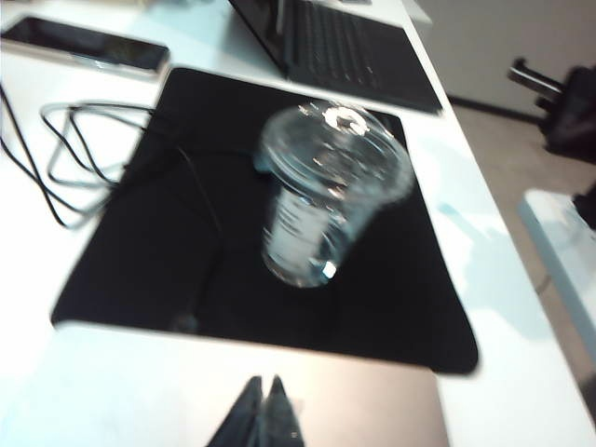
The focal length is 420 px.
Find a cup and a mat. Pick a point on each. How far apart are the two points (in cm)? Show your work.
Cup: pixel (327, 195), depth ≈ 23.1 cm
Mat: pixel (141, 234), depth ≈ 30.4 cm
Offset in the image plane ≈ 13.2 cm
Depth offset = 30.4 - 23.1 = 7.3 cm
Total distance = sqrt(offset in the image plane^2 + depth offset^2) = sqrt(13.2^2 + 7.3^2) = 15.1 cm
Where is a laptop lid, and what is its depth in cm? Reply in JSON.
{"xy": [363, 405], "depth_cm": 24.5}
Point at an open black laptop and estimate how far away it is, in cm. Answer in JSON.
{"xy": [345, 41], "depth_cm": 65.7}
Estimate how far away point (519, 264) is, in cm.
40.0
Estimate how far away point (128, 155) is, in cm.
36.6
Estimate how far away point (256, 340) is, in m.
0.268
